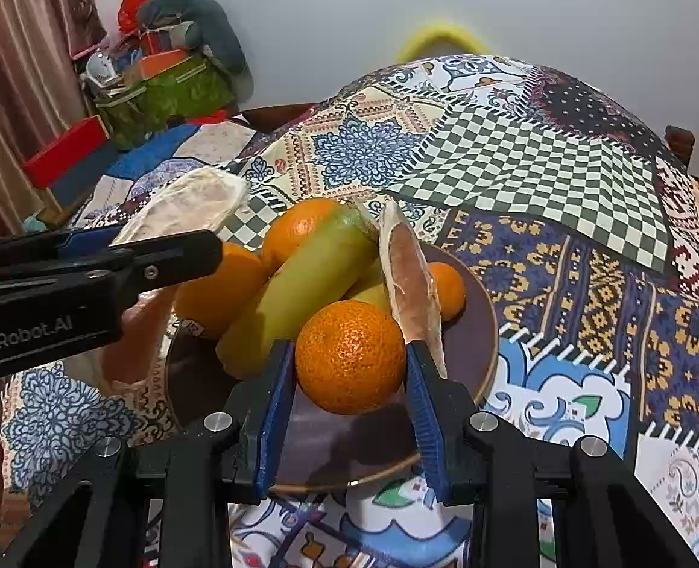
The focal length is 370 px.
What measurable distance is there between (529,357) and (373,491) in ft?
0.349

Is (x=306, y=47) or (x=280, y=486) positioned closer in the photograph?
(x=280, y=486)

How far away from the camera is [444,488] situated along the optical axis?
0.218ft

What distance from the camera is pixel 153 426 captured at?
19.4 cm

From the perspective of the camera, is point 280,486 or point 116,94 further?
point 116,94

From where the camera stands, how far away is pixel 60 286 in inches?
2.78

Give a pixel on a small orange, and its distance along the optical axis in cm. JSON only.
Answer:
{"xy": [448, 290], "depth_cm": 20.0}

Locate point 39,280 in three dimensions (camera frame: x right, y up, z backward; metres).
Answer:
(-0.080, -0.001, -0.072)

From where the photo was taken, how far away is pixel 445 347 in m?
0.196

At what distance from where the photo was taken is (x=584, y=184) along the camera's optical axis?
28.6 centimetres

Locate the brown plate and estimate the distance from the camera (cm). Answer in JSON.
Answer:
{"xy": [477, 337], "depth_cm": 18.9}

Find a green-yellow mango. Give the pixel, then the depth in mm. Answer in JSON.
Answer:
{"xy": [309, 290], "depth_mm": 183}

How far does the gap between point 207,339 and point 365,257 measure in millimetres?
110

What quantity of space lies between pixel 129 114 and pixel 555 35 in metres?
1.698

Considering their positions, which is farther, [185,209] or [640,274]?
[640,274]

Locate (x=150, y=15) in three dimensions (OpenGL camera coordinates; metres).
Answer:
(-0.898, 1.188, -1.170)

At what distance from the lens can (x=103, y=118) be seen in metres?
1.375

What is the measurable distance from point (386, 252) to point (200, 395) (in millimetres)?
129

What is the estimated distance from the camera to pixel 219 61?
4.421 feet

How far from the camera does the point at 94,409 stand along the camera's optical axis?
200 mm
